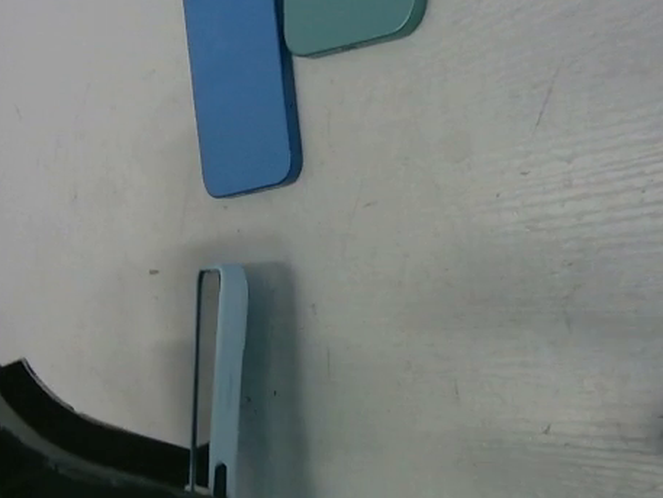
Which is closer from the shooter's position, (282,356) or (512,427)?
(512,427)

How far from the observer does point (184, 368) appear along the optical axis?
0.37 m

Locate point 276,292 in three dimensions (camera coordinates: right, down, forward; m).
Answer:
(-0.027, 0.022, 0.284)

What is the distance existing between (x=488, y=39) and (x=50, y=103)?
340 mm

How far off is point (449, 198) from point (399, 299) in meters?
0.05

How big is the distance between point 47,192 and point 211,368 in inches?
11.20

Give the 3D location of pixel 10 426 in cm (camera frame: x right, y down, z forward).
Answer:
(-11.8, 6.5, 20.5)

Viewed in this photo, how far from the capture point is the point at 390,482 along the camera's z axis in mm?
263

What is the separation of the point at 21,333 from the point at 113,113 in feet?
1.13

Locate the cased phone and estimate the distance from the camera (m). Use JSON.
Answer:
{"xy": [222, 399], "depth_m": 0.245}

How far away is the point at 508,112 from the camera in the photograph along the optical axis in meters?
0.18

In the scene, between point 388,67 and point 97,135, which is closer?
point 388,67

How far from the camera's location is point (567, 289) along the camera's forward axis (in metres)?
0.18

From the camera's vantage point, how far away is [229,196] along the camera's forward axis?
28.2 centimetres

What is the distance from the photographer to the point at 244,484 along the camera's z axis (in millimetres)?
357

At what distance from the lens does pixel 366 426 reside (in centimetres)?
26.4

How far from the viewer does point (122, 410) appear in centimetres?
45.7

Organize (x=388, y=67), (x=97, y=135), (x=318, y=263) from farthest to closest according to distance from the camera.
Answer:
(x=97, y=135)
(x=318, y=263)
(x=388, y=67)
